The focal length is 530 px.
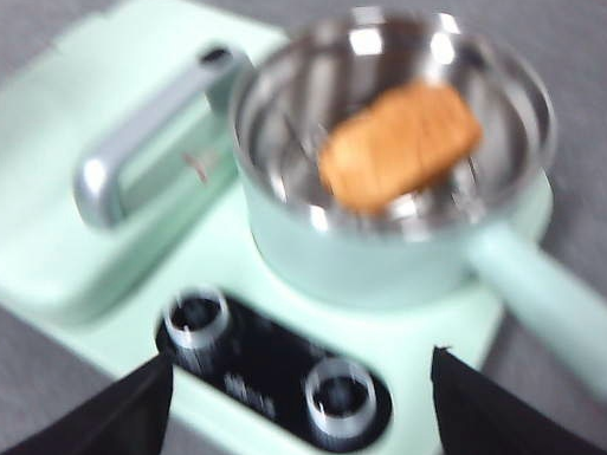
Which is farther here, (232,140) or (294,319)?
(294,319)

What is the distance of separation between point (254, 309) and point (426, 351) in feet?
0.31

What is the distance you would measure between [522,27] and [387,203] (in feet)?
1.20

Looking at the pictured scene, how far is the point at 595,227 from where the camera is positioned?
390 millimetres

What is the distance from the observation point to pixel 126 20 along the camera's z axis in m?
0.41

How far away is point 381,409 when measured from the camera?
0.855 feet

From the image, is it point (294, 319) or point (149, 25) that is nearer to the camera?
point (294, 319)

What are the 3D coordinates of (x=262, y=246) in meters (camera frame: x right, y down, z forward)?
(-0.024, 0.011, 0.309)

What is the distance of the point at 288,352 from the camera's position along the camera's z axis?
281 mm

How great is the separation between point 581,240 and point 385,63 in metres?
0.20

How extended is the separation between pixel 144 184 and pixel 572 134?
34.5 centimetres

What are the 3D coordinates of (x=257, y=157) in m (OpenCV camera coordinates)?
(-0.024, -0.036, 0.275)

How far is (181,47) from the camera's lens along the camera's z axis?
0.38m

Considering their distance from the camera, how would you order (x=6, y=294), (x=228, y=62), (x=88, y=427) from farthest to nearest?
(x=228, y=62) → (x=6, y=294) → (x=88, y=427)

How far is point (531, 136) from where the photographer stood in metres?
0.27

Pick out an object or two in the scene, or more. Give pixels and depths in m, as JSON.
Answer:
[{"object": "steamer", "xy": [383, 254], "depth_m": 0.240}]

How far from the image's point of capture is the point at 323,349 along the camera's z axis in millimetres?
281

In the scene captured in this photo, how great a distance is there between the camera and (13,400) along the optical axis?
328 millimetres
